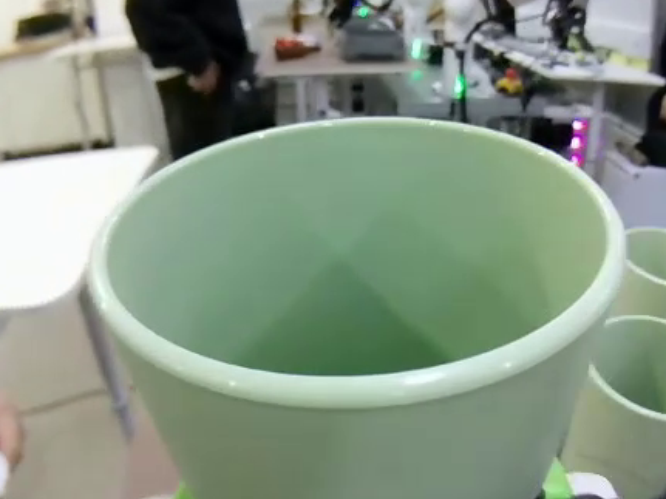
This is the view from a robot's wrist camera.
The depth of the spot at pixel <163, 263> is 103 mm.
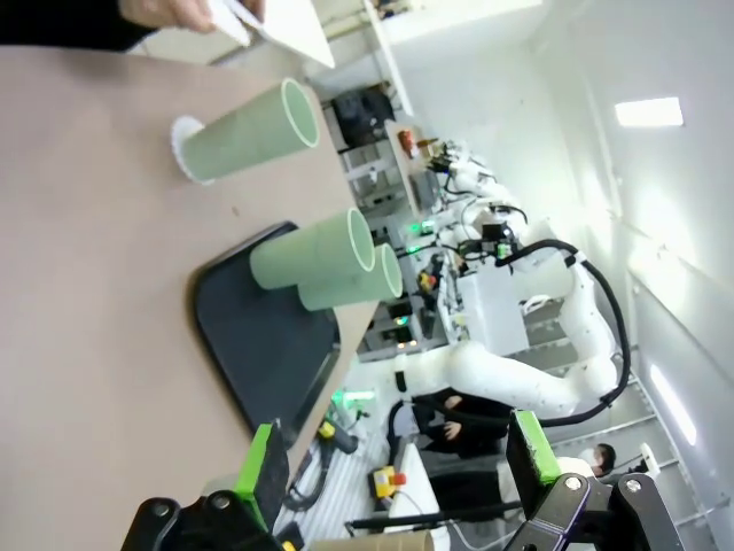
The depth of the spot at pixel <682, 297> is 2697 mm.
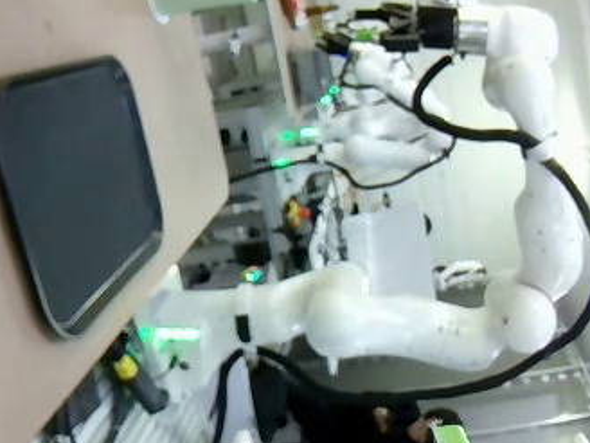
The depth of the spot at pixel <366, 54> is 2563 mm.
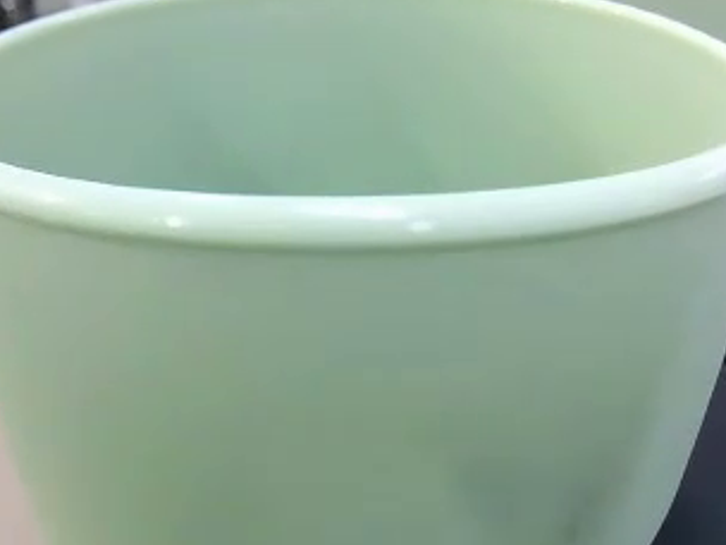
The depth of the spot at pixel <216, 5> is 107 mm.
